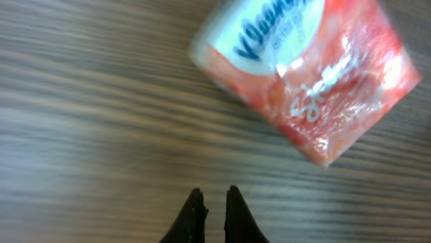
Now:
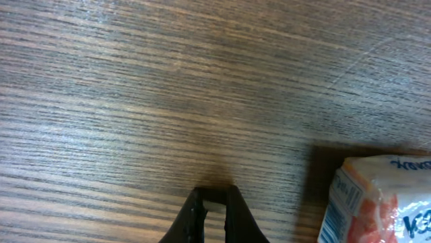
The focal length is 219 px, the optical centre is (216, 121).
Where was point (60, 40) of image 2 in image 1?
out of view
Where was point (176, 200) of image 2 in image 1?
[120, 85]
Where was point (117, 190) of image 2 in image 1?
[55, 70]
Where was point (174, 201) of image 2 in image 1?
[118, 86]
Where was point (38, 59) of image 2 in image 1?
out of view
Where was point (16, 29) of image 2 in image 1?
out of view
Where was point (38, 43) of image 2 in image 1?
out of view
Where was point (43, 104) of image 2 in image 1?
out of view
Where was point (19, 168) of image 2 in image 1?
out of view
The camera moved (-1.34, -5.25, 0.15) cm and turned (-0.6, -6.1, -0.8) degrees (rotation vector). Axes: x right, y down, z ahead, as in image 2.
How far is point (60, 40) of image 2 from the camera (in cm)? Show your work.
Match in image 1: out of view, so can't triangulate
Depth: about 7.1 cm
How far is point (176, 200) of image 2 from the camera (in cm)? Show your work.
Match in image 1: (120, 85)
Lens distortion: small
With the camera's turn undone = (120, 85) rotated by (0.6, 6.1, 0.8) degrees = (147, 83)
Shift in y = 83 - 200 = -117 px
Pixels from centre = 83 - 121 = -38 px
Depth = (focal length * move down - pixels from centre * move ahead) / shift = (219 * (-5.25) - (-38) * 0.15) / (-117) = (-1149.75 - (-5.7)) / (-117) = -1144.05 / (-117) = 9.8 cm
